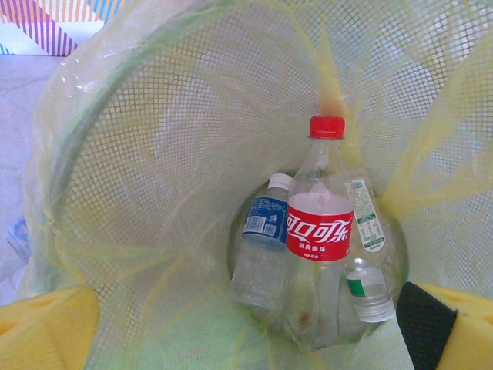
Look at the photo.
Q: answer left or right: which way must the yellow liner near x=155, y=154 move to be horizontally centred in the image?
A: right
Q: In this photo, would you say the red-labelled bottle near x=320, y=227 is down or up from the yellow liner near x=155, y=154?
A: down
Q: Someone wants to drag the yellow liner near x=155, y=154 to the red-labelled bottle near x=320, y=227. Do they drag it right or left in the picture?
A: right
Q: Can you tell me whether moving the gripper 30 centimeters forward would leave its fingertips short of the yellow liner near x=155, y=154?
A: no
